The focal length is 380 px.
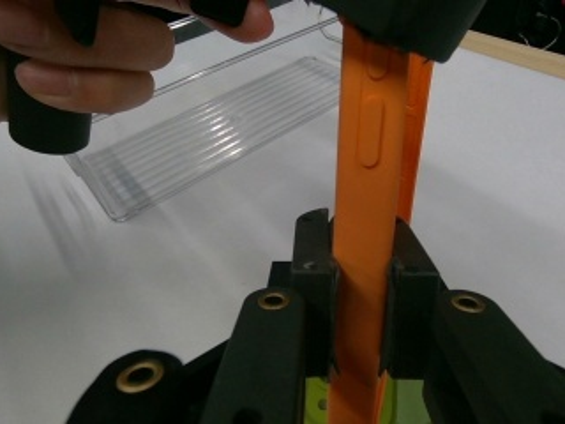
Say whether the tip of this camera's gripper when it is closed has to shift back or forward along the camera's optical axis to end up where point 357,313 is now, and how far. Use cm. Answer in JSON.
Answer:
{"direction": "back", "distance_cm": 3.1}

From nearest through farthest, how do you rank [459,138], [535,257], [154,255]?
[535,257] < [154,255] < [459,138]

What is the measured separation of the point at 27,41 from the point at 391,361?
5.61 inches

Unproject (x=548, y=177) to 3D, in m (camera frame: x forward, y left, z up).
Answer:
(0.236, -0.173, 0.022)

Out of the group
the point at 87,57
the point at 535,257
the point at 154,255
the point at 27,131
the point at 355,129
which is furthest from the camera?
the point at 154,255

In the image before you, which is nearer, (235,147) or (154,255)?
(154,255)

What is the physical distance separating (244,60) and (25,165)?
233mm

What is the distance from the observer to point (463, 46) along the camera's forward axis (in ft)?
1.257

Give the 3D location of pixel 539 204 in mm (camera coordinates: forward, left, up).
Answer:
(222, -157, 5)

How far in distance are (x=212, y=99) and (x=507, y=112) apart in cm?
26.0

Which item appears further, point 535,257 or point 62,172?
point 62,172

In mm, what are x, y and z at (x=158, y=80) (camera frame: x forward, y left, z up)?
(418, 132, 140)

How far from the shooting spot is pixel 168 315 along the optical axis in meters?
0.210

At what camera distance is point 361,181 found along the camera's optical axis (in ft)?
0.241

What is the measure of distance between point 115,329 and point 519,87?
35.2 cm

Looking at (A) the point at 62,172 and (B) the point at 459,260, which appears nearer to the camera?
(B) the point at 459,260

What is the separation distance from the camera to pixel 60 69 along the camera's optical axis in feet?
0.465

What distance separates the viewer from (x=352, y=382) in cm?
8.5

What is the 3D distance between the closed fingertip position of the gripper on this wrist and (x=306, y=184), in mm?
158

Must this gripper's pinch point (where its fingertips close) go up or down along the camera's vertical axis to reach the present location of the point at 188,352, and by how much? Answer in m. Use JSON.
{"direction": "down", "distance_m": 0.061}

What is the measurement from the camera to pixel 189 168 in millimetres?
298

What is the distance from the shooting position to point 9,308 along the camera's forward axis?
0.757ft

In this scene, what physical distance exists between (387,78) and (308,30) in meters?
0.423

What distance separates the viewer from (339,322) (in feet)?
0.270

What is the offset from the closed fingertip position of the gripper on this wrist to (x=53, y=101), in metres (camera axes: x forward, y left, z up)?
(0.036, 0.101, 0.049)

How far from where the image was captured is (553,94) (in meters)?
0.299
